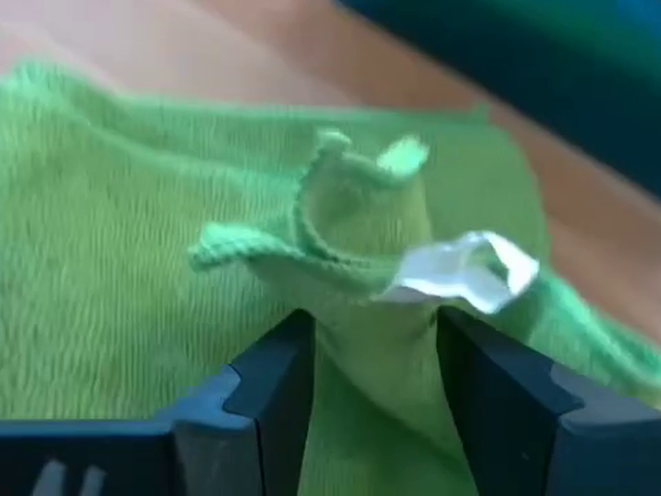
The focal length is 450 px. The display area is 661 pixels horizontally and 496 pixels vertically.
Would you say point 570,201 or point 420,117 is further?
point 570,201

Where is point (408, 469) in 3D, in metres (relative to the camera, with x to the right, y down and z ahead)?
(0.023, 0.066, 0.132)

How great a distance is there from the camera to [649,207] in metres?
0.200

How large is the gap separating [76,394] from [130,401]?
0.013 meters

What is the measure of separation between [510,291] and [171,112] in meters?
0.113

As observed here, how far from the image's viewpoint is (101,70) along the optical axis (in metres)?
0.144

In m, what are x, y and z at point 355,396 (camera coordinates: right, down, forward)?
(0.007, 0.043, 0.129)

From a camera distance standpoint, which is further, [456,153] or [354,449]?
[456,153]

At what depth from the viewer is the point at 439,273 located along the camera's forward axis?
0.096 metres

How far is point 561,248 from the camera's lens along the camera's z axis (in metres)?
0.181

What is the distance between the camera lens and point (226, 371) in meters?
0.071

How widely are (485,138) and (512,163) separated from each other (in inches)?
0.55

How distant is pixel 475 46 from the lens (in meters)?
0.167

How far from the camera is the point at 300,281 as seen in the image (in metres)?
0.101

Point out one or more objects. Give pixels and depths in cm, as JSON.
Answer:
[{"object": "white tag", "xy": [462, 267], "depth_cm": 9.7}, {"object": "lime green towel", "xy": [97, 276], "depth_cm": 12.3}]

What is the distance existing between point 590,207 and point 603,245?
0.057ft

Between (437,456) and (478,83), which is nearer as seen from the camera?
(437,456)

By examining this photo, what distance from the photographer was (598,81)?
0.158 metres
